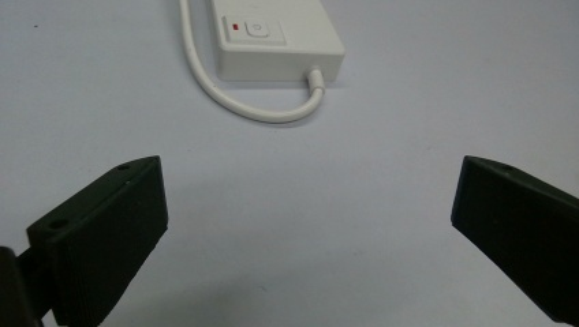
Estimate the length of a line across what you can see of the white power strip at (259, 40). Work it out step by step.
True span ≈ 8.4 cm
Edges: (216, 40), (339, 40)
Apparent span = 339 − 216 = 123 px
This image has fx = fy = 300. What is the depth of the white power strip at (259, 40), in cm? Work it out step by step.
Depth = focal length × true span ÷ apparent span = 300 × 8.4 ÷ 123 = 20.5 cm
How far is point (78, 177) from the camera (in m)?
0.14
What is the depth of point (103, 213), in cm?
6.4
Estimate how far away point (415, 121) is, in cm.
21.5
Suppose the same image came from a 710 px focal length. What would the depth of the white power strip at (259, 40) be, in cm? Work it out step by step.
Depth = focal length × true span ÷ apparent span = 710 × 8.4 ÷ 123 = 48.5 cm
